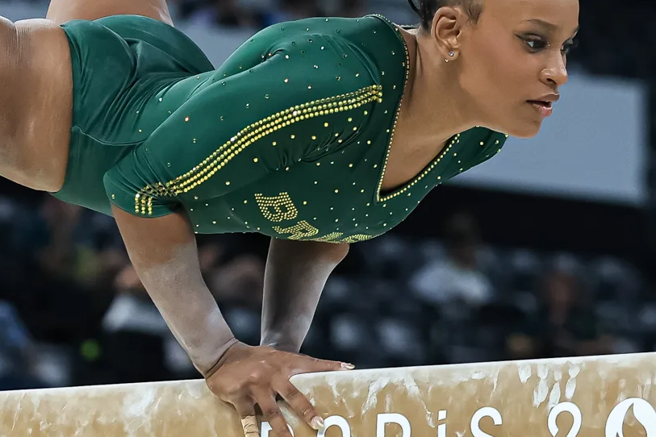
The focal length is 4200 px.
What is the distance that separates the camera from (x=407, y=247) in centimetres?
2347

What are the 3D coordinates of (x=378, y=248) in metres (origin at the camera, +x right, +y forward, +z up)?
(0.28, 23.49, -0.17)

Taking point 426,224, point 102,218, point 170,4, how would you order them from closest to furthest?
1. point 102,218
2. point 170,4
3. point 426,224

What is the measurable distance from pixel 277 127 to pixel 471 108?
350 mm

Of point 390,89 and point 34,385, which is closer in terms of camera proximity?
point 390,89

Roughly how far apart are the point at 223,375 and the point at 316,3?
792 inches

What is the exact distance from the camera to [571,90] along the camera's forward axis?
2704 cm

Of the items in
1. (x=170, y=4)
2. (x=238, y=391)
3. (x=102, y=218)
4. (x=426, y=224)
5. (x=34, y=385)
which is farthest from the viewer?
(x=426, y=224)

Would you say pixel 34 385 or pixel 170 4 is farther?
pixel 170 4

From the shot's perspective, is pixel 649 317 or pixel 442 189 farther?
pixel 442 189

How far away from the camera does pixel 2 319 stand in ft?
57.7

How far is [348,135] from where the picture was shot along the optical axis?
6.05 metres

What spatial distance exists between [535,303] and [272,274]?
15.7 m

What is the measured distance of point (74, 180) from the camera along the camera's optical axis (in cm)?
669

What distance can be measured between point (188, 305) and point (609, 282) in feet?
63.1

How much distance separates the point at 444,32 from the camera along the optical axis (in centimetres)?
604

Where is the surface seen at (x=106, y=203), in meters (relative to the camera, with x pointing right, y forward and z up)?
(-0.36, 6.76, 0.02)

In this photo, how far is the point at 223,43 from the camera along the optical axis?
2399cm

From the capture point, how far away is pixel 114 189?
607 cm

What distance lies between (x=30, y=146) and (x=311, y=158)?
722 millimetres

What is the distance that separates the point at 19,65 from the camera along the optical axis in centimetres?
658

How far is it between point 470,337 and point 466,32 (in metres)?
14.5

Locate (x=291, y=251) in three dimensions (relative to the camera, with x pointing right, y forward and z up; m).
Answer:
(-0.06, 6.75, -0.05)
